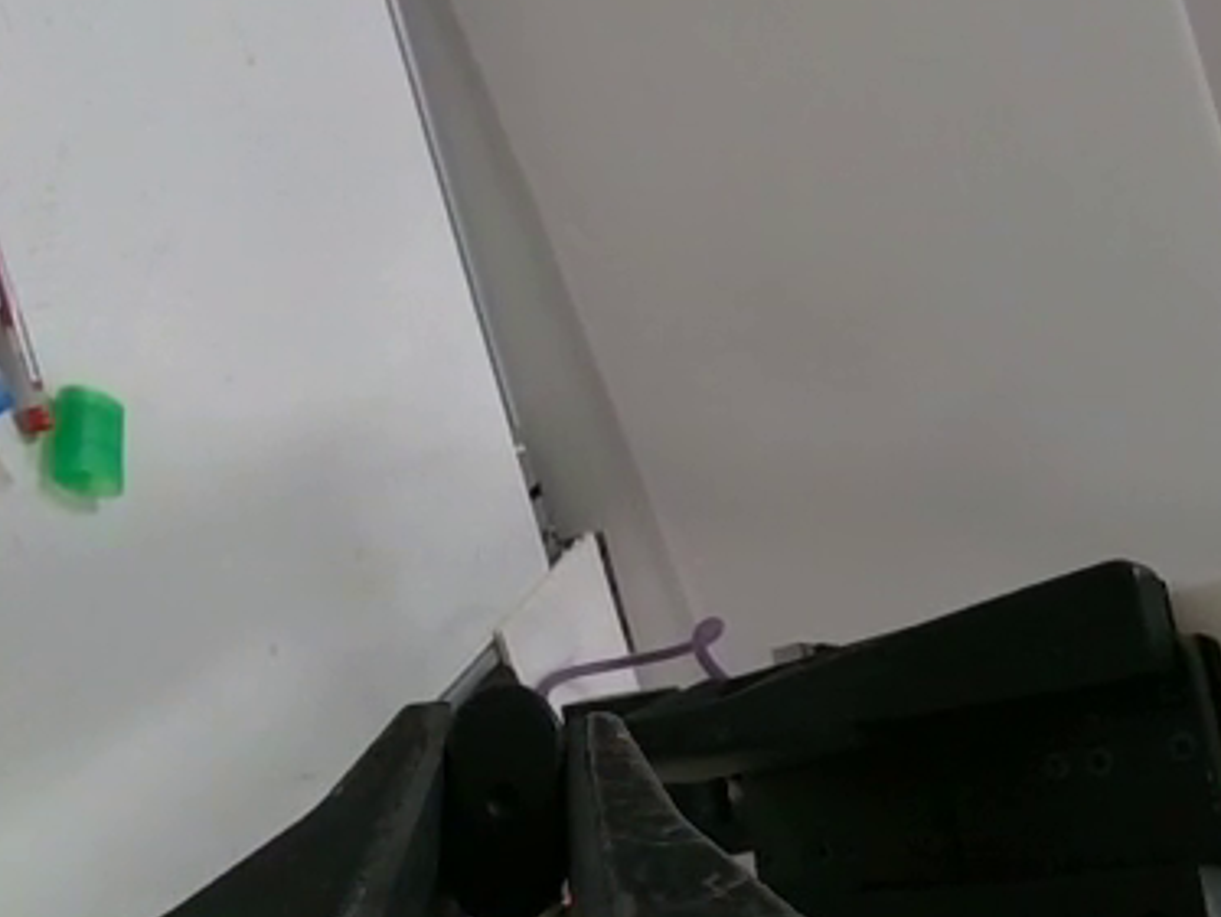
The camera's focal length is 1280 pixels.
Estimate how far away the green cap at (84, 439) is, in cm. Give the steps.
True size ≈ 3.5 cm
Edge pixels: (84, 386), (84, 494)
Apparent size = 494 − 386 = 108 px
Distance from the camera = focal length × true size / apparent size = 1280 × 3.5 / 108 = 41.5 cm
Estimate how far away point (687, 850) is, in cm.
9.9
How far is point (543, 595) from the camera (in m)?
0.781
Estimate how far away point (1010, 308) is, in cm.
79.7
